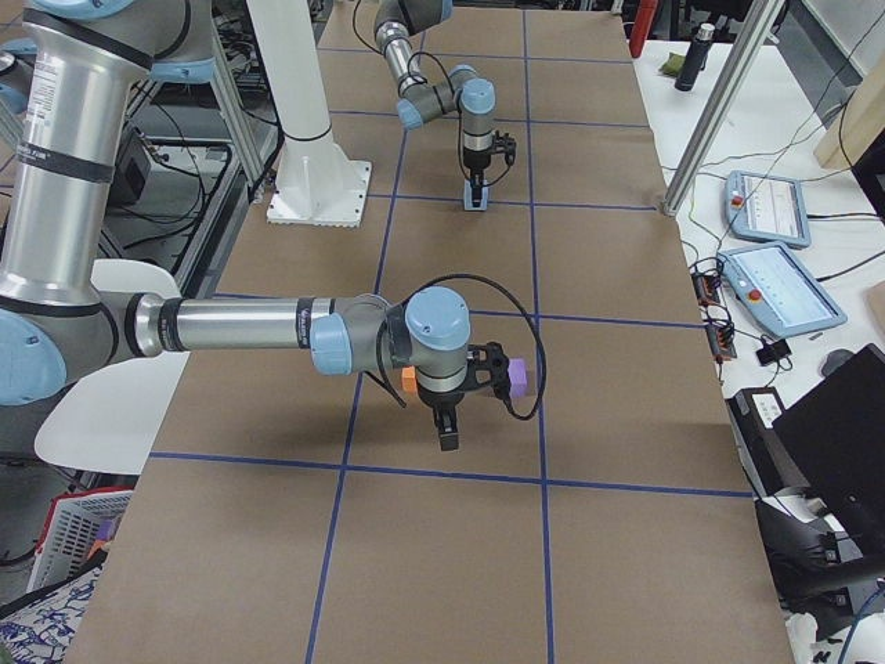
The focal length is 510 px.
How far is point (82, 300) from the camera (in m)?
0.593
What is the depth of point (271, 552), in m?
0.930
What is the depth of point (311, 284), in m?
1.285
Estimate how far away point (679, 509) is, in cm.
97.3
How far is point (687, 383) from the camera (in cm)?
112.5
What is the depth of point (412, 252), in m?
1.351
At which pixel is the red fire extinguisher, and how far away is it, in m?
(643, 21), 2.002 m
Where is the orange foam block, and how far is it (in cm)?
(410, 386), 109.9 cm
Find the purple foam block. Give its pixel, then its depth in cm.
(519, 388), 108.1 cm
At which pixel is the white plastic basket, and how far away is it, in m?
(68, 533), 1.609 m
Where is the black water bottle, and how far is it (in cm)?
(696, 60), 191.2 cm
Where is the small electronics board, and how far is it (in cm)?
(718, 323), 130.0 cm
